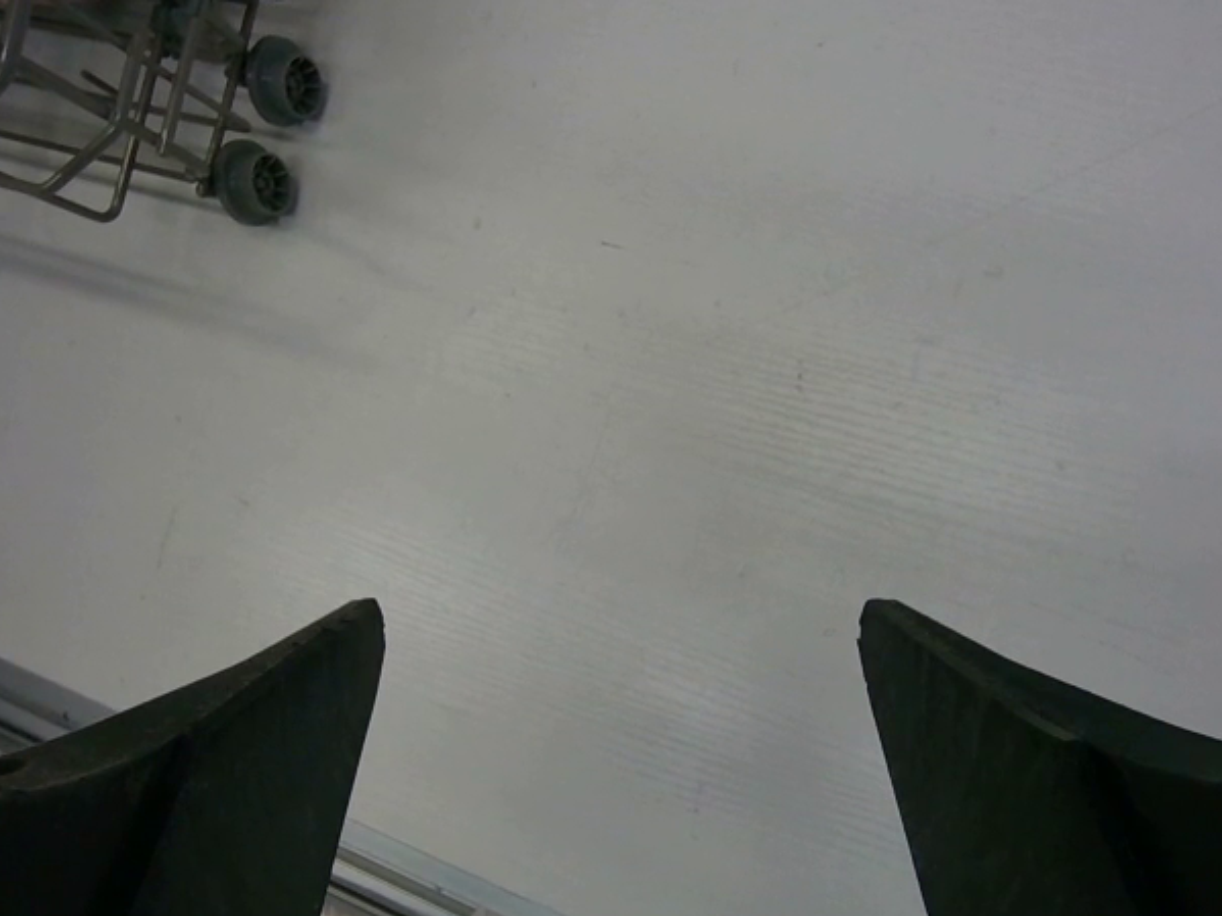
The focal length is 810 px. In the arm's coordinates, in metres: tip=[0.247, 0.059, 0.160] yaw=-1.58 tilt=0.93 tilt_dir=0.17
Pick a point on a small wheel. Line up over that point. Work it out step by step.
Small wheel: at (284, 82)
Where the gripper would land: (724, 584)
Error right in the image ≈ -0.181 m
Error up in the image ≈ 0.214 m
Image right, in the arm's axes = (cos(yaw), sin(yaw)) = (cos(-1.58), sin(-1.58)) = (-0.009, -1.000)
Image up, in the arm's axes = (-sin(yaw), cos(yaw)) = (1.000, -0.009)
Move = error right × image right + error up × image up = -0.181 × (-0.009, -1.000) + 0.214 × (1.000, -0.009) = (0.216, 0.179) m
Target = tip + move = (0.247, 0.059) + (0.216, 0.179) = (0.463, 0.238) m
Length of the move = √(0.216² + 0.179²) = 0.281 m
Lined up before moving (within 0.02 m)? 0.281 ≥ 0.02, so no
